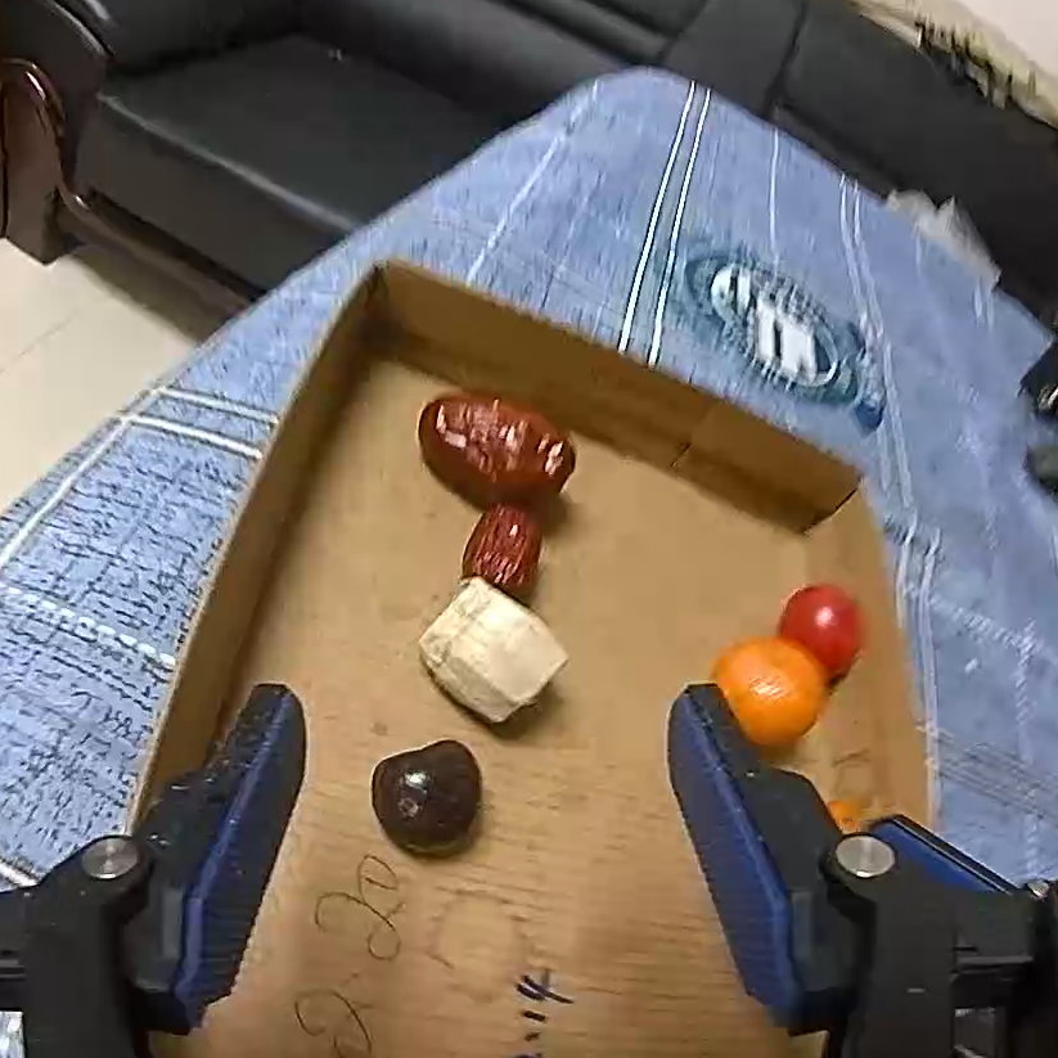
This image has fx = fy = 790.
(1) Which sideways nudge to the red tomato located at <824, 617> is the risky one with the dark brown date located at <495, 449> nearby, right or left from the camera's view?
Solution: left
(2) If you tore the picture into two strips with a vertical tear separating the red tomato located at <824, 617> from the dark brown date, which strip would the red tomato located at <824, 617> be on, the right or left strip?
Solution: right
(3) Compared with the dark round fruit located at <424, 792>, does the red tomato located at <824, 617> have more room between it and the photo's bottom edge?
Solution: yes
